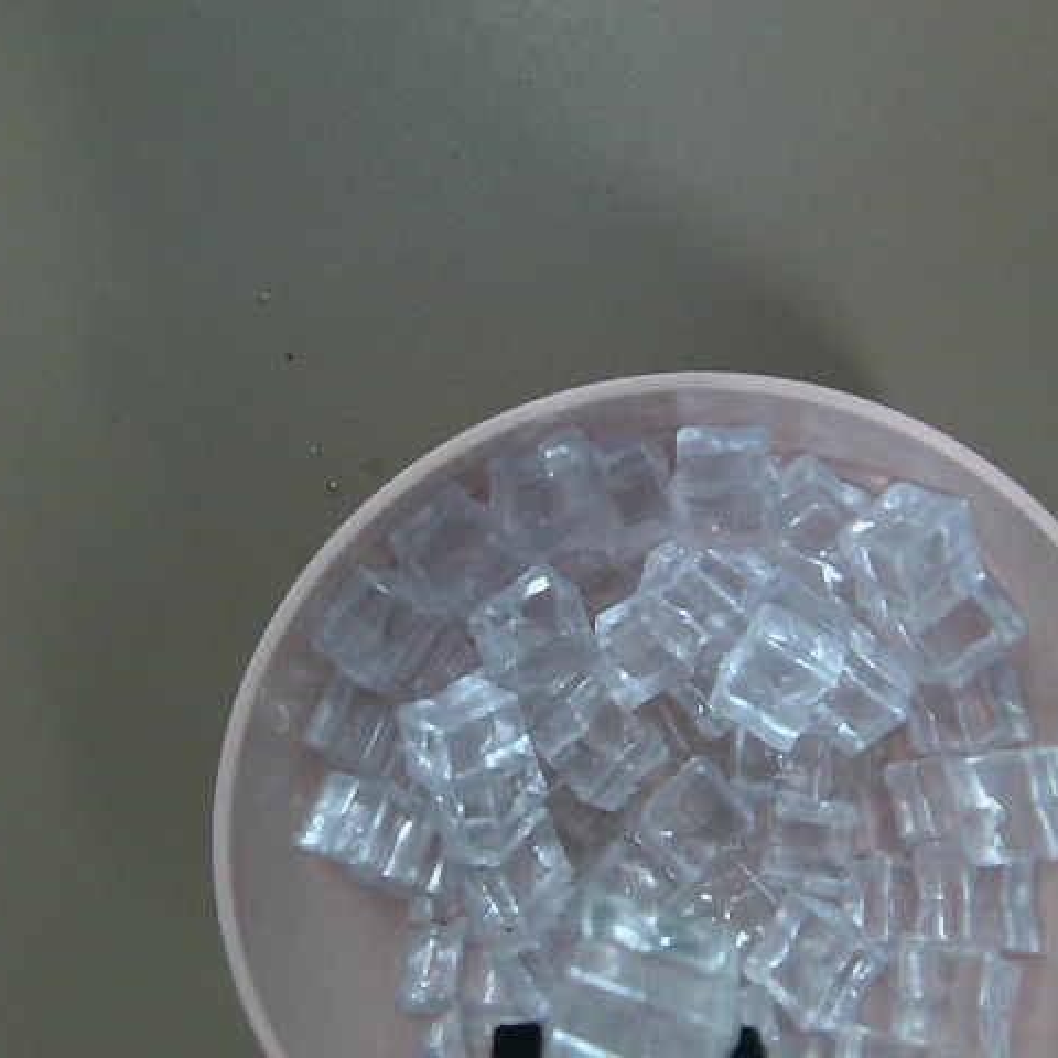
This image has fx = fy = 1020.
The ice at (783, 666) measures 0.023 meters across.
